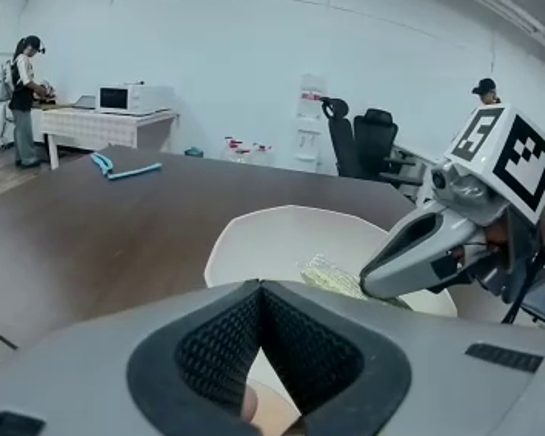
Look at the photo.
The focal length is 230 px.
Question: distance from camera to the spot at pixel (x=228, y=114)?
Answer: Roughly 2.530 m

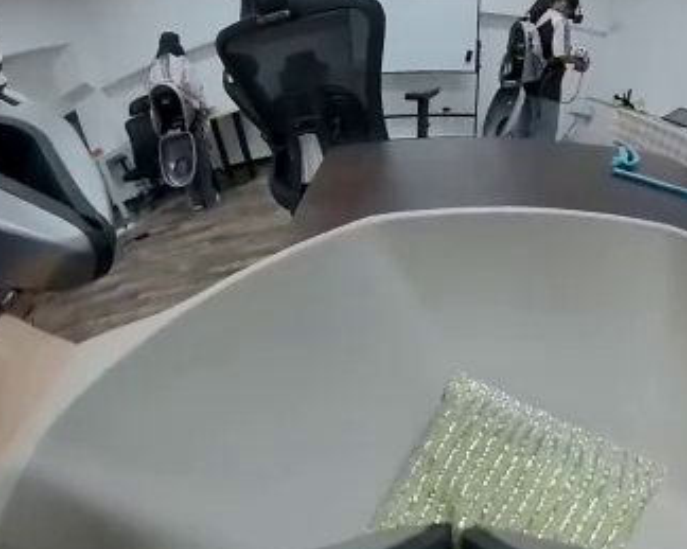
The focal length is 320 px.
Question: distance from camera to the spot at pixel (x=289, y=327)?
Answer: Roughly 0.112 m

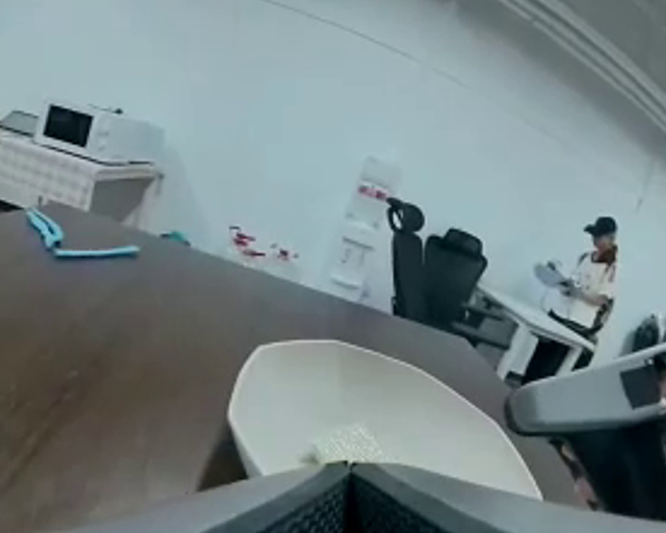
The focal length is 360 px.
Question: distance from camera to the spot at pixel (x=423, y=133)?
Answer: Roughly 2.838 m

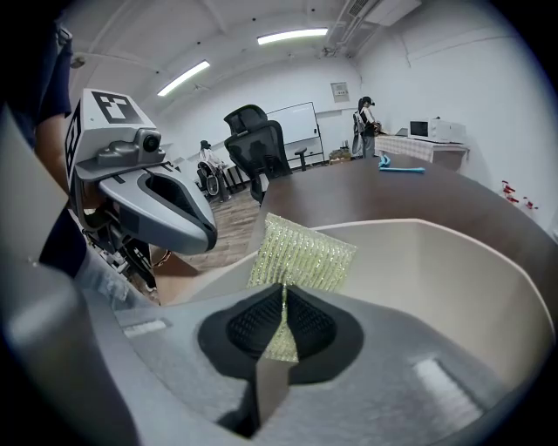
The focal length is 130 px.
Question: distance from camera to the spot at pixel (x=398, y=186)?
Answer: Roughly 0.323 m

